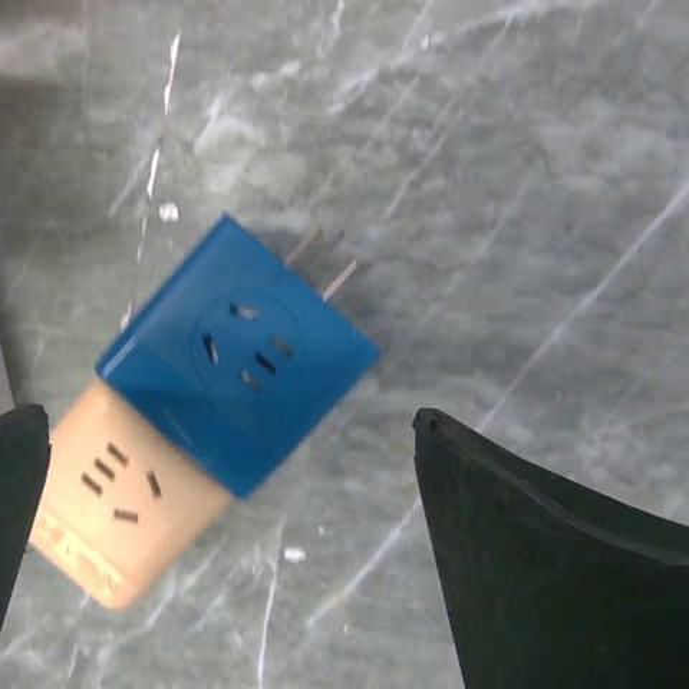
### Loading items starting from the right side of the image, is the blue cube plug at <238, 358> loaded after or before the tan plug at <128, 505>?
Before

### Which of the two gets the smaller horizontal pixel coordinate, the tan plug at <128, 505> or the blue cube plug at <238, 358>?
The tan plug

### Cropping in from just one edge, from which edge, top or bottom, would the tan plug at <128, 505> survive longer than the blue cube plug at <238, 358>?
Top

